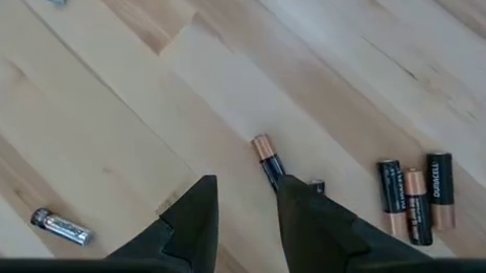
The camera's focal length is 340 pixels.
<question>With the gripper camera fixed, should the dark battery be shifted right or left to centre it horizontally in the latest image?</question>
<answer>Left</answer>
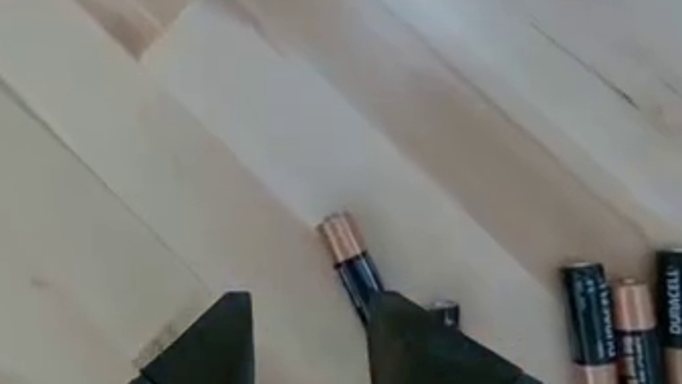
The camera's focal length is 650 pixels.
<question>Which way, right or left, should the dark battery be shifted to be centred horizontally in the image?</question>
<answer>Left</answer>
